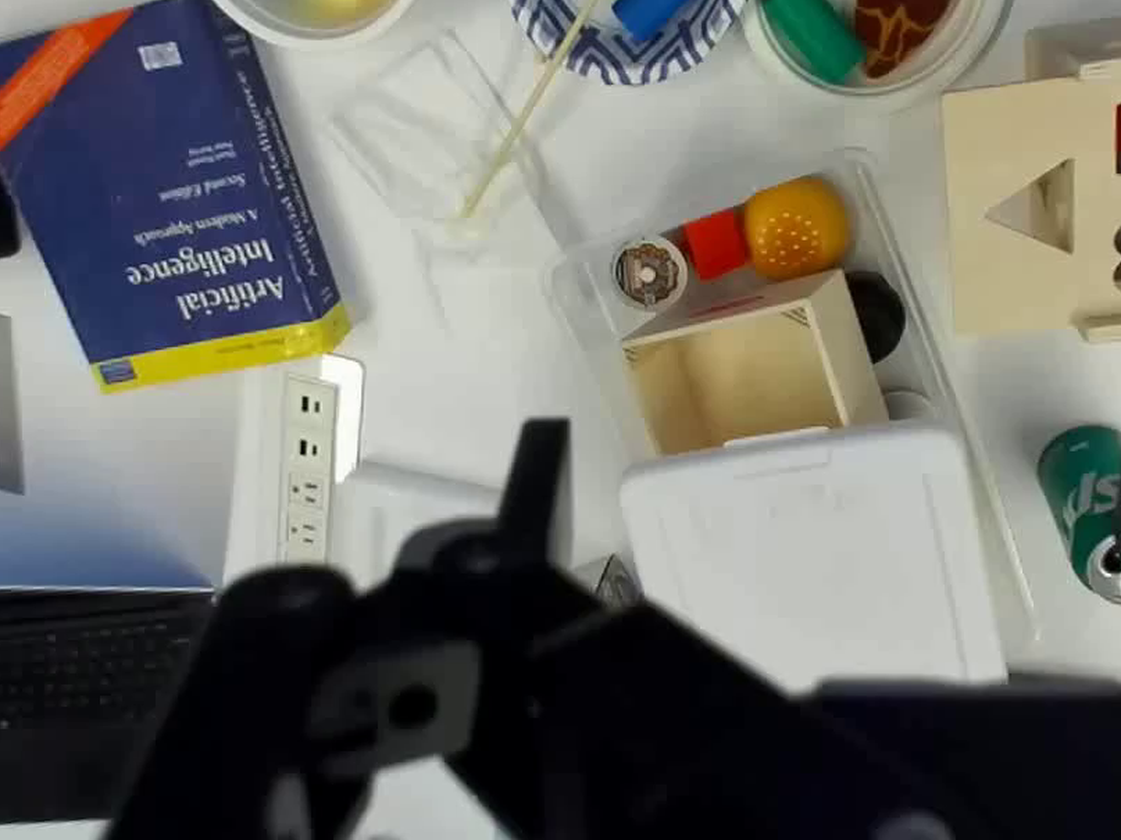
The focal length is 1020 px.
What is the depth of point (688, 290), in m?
0.671
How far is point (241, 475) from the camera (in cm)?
78.3
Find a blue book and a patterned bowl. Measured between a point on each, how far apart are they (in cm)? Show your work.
Blue book: pixel (122, 106), depth ≈ 64.1 cm
Patterned bowl: pixel (617, 60), depth ≈ 60.2 cm
Offset in the image plane ≈ 31.2 cm
Depth offset = 64.1 − 60.2 = 3.9 cm
Straight-line distance = √(offset in the image plane² + depth offset²) = √(31.2² + 3.9²) = 31.4 cm
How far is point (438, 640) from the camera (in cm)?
11.1
